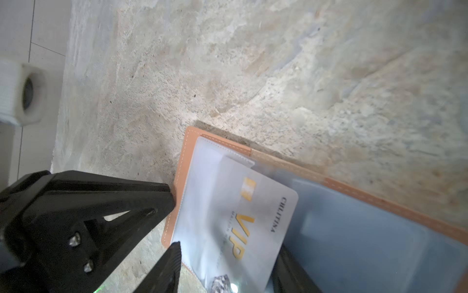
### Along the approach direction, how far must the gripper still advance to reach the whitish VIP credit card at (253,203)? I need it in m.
0.008 metres

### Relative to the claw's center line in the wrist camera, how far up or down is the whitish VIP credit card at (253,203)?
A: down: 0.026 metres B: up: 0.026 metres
B

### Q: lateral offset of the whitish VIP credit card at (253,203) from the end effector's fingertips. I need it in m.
right: 0.016 metres

